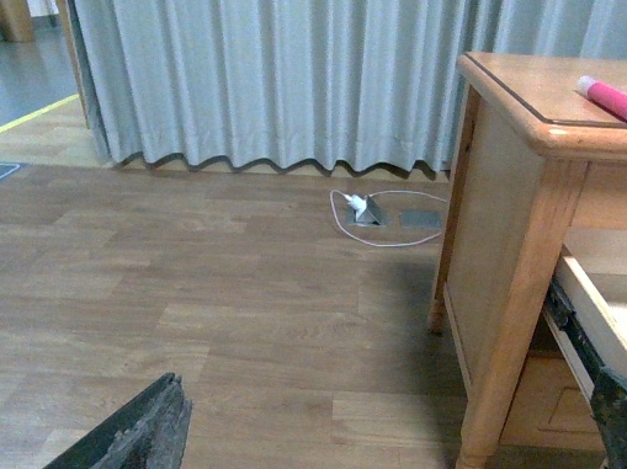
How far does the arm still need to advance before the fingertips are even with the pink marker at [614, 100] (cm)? 36.3 centimeters
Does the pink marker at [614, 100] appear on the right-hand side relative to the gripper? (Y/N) Y
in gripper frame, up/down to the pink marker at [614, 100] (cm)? up by 0.4 centimeters
